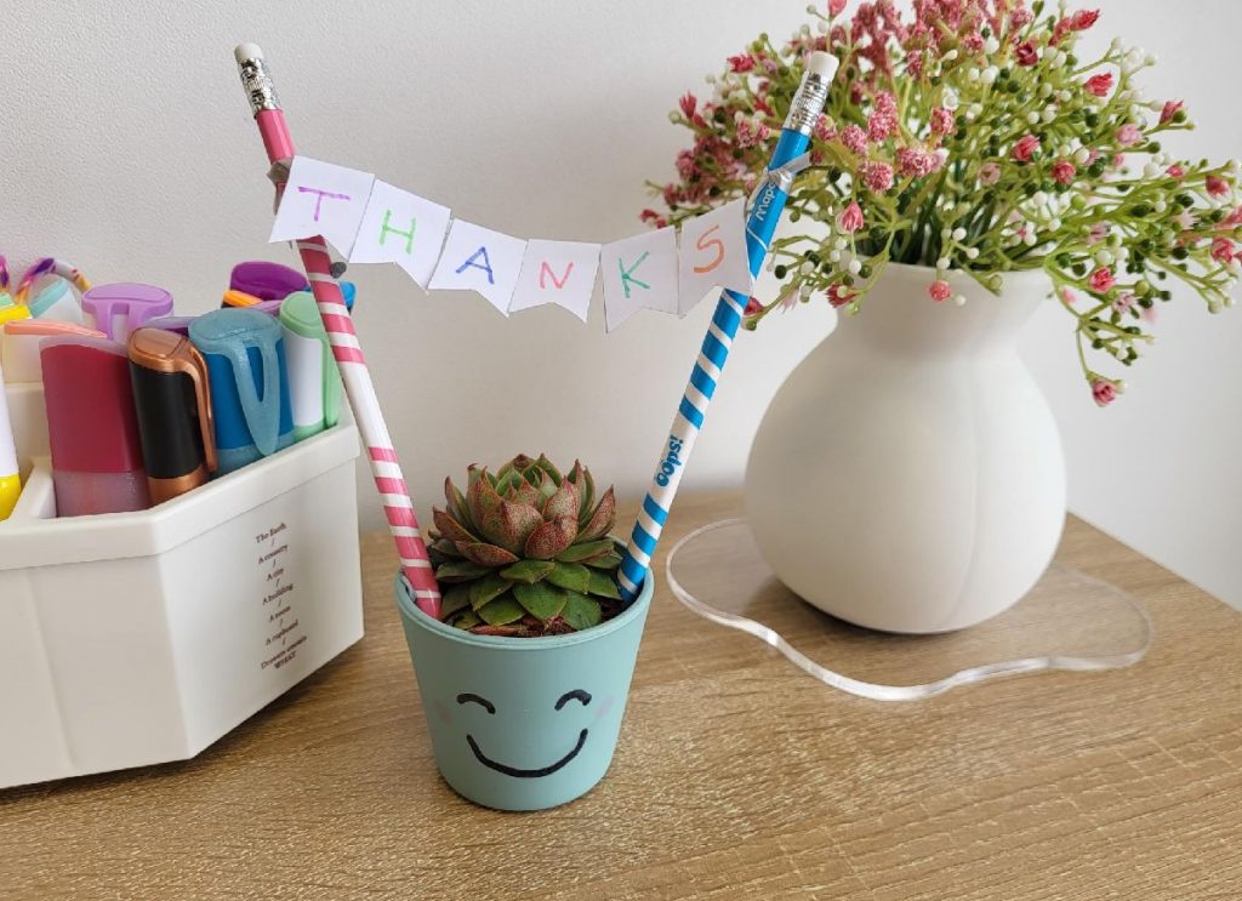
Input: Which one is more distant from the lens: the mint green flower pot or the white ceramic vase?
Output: The white ceramic vase
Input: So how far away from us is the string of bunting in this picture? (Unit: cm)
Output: 35.9 cm
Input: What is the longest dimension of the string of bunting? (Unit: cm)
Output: 12.1 cm
